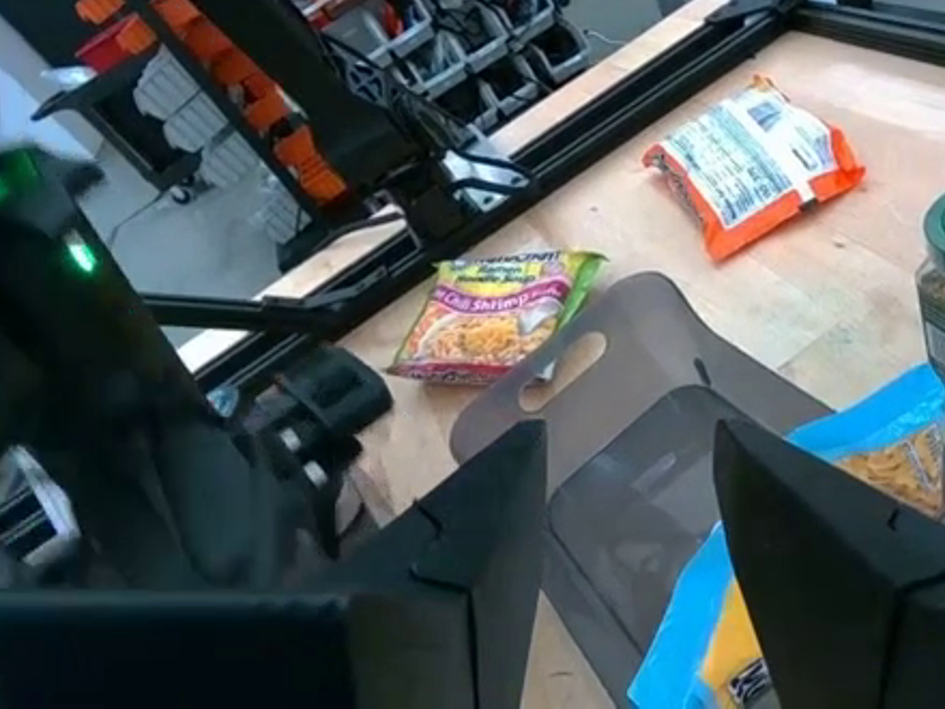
[request] The blue pasta bag at pixel column 907, row 465 - right of the hand or not? True or false?
[reply] True.
[request] After going 0.04 m forward, am I still short of the blue pasta bag at pixel column 907, row 465? True or false?
[reply] True.
[request] on the wrist cam picture how far up or down is the blue pasta bag at pixel column 907, row 465 from where the fingers aim
Round it.
[reply] Down 0.05 m.
